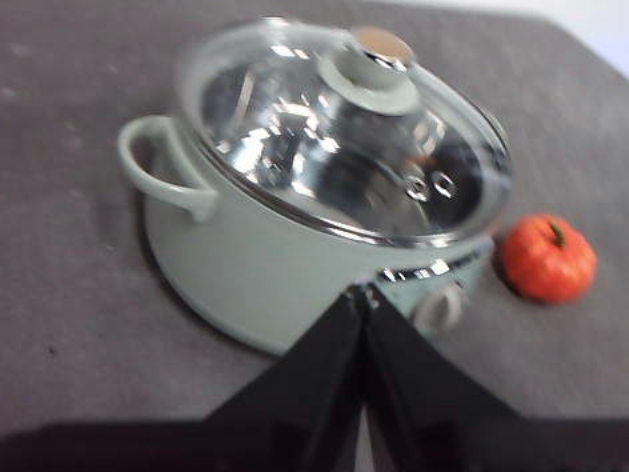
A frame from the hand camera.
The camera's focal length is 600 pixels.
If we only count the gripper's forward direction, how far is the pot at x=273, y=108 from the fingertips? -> 36.1 centimetres
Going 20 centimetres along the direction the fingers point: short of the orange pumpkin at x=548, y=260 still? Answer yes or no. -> Yes
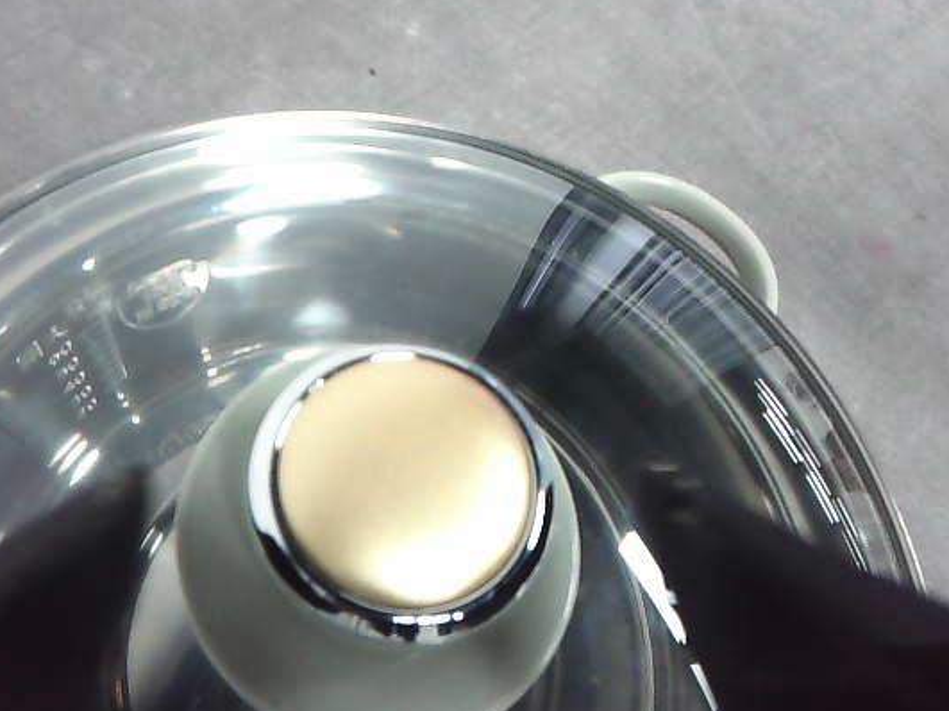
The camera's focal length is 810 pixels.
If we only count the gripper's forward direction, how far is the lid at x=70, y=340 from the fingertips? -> 8.0 centimetres
